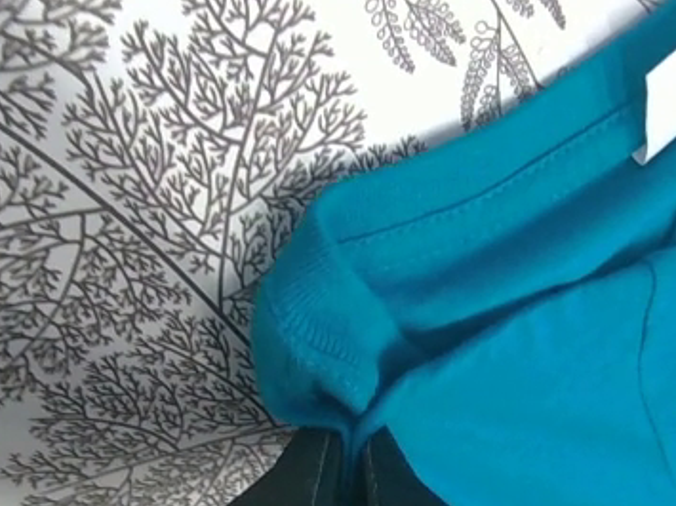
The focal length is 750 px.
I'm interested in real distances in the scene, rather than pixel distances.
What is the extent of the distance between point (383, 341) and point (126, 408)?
0.05 meters

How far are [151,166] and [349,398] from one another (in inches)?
2.12

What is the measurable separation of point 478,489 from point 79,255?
4.27 inches

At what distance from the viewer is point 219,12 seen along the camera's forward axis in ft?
0.35

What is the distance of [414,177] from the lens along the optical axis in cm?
12.9

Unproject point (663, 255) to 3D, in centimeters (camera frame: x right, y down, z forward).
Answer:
(7.1, 0.1, 16.1)

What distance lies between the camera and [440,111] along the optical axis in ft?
0.42

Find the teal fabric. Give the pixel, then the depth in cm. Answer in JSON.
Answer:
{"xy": [673, 335], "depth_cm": 17.5}

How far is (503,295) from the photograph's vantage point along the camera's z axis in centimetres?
14.5

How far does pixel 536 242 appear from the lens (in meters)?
0.14

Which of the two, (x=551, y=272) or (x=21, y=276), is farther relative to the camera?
(x=551, y=272)

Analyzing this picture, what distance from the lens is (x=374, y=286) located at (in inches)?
5.28

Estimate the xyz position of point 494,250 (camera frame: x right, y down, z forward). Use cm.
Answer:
(3.0, 0.0, 14.2)

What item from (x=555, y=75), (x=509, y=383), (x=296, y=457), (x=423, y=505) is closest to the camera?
(x=423, y=505)

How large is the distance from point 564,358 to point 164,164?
97 millimetres

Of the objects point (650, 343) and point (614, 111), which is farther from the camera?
point (650, 343)

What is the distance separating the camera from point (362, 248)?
12.9 cm

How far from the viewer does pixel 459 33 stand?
0.402ft
